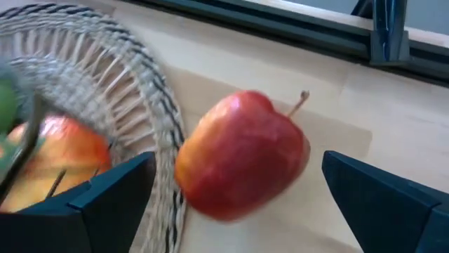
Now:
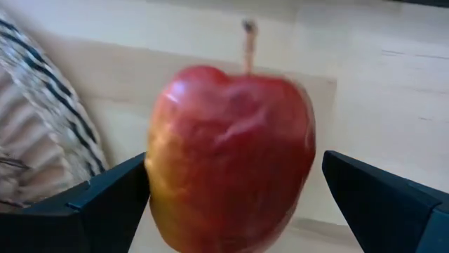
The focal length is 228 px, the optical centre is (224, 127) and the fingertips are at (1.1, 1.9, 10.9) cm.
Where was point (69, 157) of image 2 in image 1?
[162, 154]
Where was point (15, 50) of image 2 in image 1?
[147, 74]
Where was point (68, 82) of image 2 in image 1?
[176, 101]
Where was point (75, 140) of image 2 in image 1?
[170, 143]
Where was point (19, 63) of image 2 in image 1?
[148, 83]
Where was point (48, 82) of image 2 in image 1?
[163, 99]
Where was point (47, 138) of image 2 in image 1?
[150, 137]
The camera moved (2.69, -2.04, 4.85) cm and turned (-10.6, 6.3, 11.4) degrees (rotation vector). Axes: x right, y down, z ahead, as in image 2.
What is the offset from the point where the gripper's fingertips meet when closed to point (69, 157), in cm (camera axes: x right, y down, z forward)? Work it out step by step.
Same point in image 1: (162, 154)
Lens distortion: small
Corrected for the turn = (162, 154) rotated by (10.6, -6.3, -11.4) degrees = (138, 127)
Shift in x = 138 - 69 = 69 px
Pixels from centre = 138 - 224 = -86 px
Depth = (focal length * move right - pixels from centre * move ahead) / shift = (228 * 2.69 - (-86) * 4.85) / 69 = (613.32 - (-417.1)) / 69 = 1030.42 / 69 = 14.9 cm
Right of the camera = (x - centre x) * depth / focal length = (69 - 224) * 14.9 / 228 = -10.1 cm
Down from the camera = (y - centre y) * depth / focal length = (157 - 127) * 14.9 / 228 = 2.0 cm
Offset = (right, down, depth) - fingertips = (-10.1, 2.0, 14.9) - (1.1, 1.9, 10.9) = (-11.2, 0.1, 4.0) cm
If I closed now, would that point be between the fingertips? no
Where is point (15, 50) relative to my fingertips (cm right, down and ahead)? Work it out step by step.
Same point in image 1: (147, 74)
Lens distortion: small
Corrected for the turn = (147, 74) rotated by (10.6, -6.3, -11.4) degrees = (98, 45)
Shift in x = 98 - 15 = 83 px
Pixels from centre = 98 - 224 = -126 px
Depth = (focal length * move right - pixels from centre * move ahead) / shift = (228 * 2.69 - (-126) * 4.85) / 83 = (613.32 - (-611.1)) / 83 = 1224.42 / 83 = 14.8 cm
Right of the camera = (x - centre x) * depth / focal length = (15 - 224) * 14.8 / 228 = -13.6 cm
Down from the camera = (y - centre y) * depth / focal length = (50 - 127) * 14.8 / 228 = -5.0 cm
Offset = (right, down, depth) - fingertips = (-13.6, -5.0, 14.8) - (1.1, 1.9, 10.9) = (-14.7, -6.9, 3.9) cm
If I closed now, would that point be between the fingertips? no
